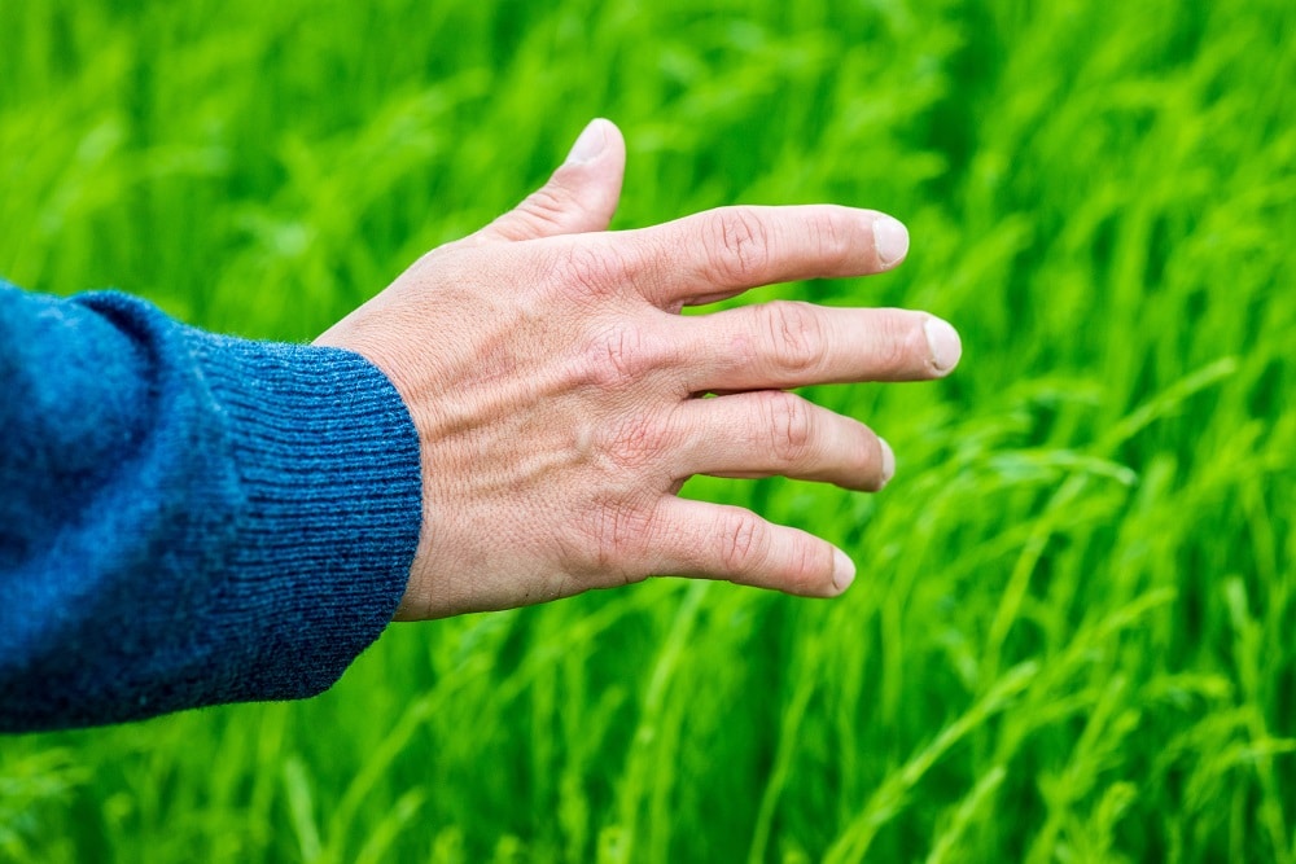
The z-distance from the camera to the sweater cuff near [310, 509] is 57.5cm.
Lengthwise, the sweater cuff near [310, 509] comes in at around 10.5cm.
